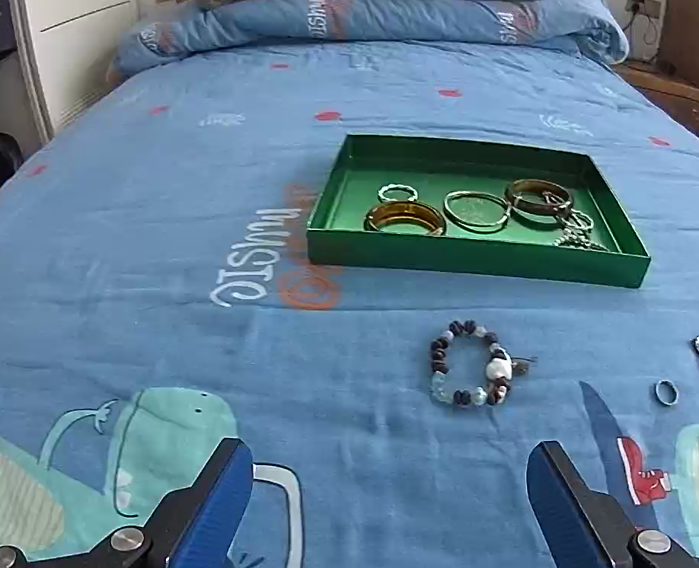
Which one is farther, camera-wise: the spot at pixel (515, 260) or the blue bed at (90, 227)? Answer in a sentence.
Comparing how far the spot at pixel (515, 260) and the blue bed at (90, 227) are from the camera, the farther is the blue bed at (90, 227).

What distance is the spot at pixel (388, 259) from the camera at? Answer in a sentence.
The photo places the spot at pixel (388, 259) at a depth of 38.8 centimeters.

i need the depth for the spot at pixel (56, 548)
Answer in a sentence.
The spot at pixel (56, 548) sits 22.5 centimeters from the camera.

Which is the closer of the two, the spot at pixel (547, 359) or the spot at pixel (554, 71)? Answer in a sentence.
For the spot at pixel (547, 359) versus the spot at pixel (554, 71), closer to the camera is the spot at pixel (547, 359).

